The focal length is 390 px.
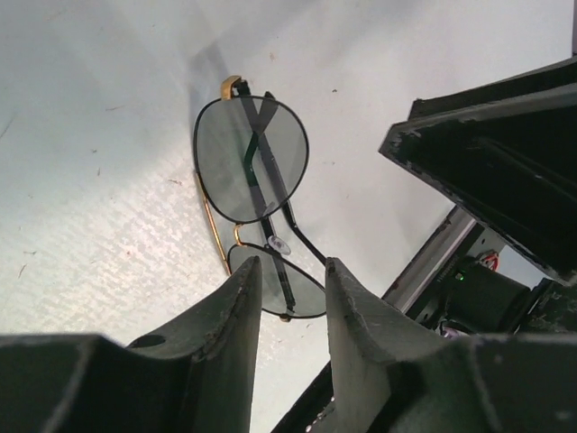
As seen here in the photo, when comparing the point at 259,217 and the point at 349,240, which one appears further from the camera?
the point at 349,240

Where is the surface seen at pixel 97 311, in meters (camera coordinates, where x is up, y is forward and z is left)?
(-0.044, 0.181, 0.088)

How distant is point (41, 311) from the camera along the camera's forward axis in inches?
6.49

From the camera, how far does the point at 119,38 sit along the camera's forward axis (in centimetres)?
14.6

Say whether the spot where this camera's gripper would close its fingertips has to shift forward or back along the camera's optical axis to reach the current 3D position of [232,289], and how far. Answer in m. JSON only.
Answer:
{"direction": "back", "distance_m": 0.042}

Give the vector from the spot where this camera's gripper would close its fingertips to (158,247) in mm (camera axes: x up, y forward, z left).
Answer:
(3, 38, 64)

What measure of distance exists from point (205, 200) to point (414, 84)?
163 millimetres

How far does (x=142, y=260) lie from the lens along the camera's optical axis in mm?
185

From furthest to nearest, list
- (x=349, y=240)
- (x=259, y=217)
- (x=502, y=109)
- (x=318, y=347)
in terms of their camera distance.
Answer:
(x=318, y=347), (x=349, y=240), (x=259, y=217), (x=502, y=109)

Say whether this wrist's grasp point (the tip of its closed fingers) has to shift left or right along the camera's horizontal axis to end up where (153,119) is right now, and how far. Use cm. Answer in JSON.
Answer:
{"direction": "left", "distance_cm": 5.9}

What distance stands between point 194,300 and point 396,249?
0.178 m

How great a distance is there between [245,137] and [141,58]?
0.057 m

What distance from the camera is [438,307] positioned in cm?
38.3

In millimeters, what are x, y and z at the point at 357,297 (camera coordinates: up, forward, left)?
(-21, 99, -18)

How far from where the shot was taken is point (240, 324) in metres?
0.089

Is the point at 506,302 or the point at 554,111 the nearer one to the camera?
the point at 554,111

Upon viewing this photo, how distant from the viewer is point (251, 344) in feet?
0.344

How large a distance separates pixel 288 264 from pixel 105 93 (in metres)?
0.138

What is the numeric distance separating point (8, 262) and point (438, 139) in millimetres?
171

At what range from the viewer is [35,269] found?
0.517ft

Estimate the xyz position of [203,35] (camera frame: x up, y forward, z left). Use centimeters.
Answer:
(7.6, 16.4, 3.6)

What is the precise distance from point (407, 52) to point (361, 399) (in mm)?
233

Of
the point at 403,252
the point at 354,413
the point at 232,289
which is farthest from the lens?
the point at 403,252

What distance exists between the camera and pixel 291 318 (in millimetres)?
264

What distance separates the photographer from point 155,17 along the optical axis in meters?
0.151

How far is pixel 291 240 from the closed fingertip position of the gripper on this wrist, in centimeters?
9.2

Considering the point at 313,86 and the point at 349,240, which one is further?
the point at 349,240
